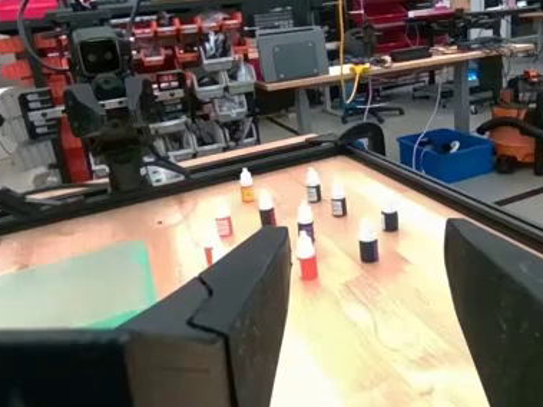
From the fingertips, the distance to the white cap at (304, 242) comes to 354 millimetres.
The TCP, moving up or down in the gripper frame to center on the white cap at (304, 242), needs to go 183 millimetres down.
